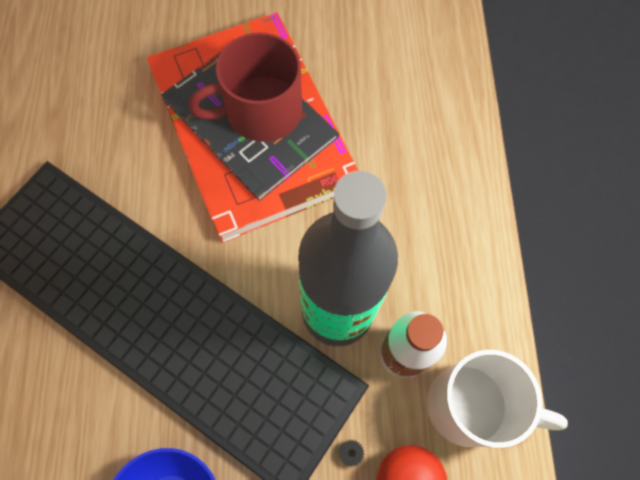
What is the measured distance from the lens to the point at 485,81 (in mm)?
715

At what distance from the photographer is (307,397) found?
0.573 meters

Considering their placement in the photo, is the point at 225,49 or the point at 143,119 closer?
the point at 225,49

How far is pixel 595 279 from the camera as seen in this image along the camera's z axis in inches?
55.83

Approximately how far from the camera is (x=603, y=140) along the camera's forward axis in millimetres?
1547

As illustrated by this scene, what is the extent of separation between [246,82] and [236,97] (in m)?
0.099

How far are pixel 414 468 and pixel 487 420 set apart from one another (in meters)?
0.108

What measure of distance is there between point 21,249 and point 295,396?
32.8 cm

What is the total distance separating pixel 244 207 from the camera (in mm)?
631

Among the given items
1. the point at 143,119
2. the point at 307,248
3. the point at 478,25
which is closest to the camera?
the point at 307,248

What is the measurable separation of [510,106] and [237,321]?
1.235 metres

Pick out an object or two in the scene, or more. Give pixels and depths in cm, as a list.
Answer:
- keyboard (174,328): 59.4 cm
- bottle (413,344): 48.6 cm

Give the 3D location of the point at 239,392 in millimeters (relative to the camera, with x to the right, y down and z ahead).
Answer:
(-79, 149, 571)

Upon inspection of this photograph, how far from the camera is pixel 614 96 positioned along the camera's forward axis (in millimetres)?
1593

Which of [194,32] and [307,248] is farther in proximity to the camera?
[194,32]

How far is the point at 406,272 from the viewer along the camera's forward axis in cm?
63.2

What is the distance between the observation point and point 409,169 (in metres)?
0.673

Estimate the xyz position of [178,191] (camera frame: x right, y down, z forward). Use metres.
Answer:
(-0.160, -0.055, 0.660)
